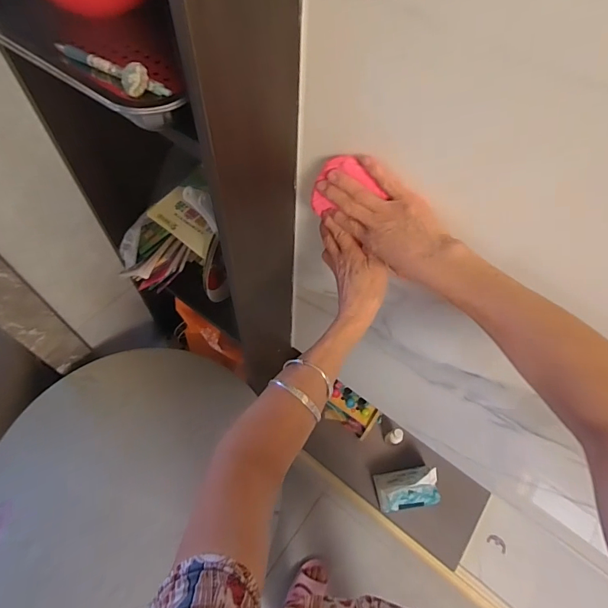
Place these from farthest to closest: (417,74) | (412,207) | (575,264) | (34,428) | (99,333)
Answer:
(99,333)
(34,428)
(417,74)
(575,264)
(412,207)

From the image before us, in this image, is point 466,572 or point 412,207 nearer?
point 412,207

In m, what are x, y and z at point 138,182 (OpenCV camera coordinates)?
(-0.357, -0.262, 0.858)

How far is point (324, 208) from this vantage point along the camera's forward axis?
0.497 metres

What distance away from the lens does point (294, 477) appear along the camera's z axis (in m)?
1.277

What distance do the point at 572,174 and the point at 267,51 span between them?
37.6 cm

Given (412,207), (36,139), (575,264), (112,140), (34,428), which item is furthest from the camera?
(34,428)

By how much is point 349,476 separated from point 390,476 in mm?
113

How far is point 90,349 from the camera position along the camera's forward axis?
38.01 inches

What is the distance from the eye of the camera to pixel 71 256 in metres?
0.792

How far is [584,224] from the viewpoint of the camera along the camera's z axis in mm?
472

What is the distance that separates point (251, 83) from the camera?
14.25 inches

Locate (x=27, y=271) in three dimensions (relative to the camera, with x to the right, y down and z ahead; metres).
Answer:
(-0.509, -0.059, 0.733)

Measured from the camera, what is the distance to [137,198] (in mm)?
869

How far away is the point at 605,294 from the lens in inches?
18.49

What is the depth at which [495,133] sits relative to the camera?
52.0cm

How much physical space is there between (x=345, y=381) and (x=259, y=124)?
0.681 meters

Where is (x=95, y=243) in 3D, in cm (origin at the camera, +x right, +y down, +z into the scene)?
(-43.0, -12.4, 82.1)

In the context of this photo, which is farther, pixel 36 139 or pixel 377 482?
pixel 377 482

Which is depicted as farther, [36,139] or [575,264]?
[36,139]

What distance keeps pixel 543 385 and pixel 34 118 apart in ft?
2.548

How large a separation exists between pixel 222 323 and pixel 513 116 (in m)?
0.570

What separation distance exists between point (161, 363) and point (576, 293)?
35.86 inches
